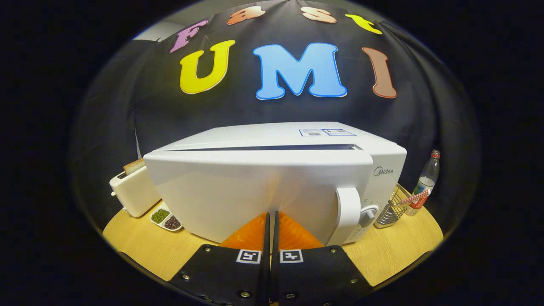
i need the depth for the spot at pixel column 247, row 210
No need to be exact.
0.15 meters
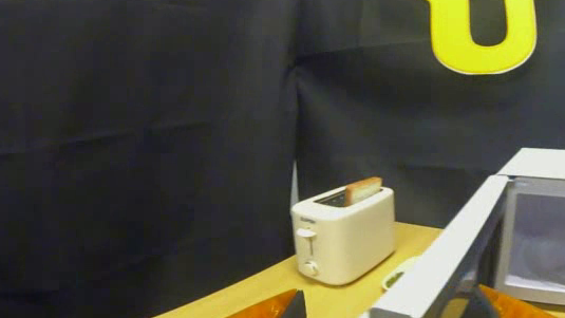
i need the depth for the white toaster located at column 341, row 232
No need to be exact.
0.55 meters
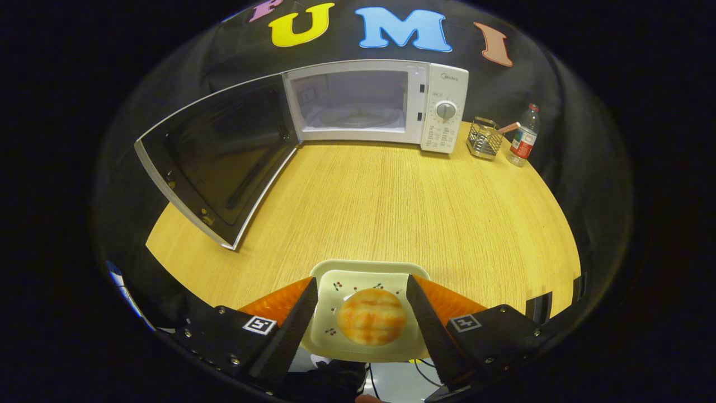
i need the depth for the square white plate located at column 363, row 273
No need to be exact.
0.22 meters
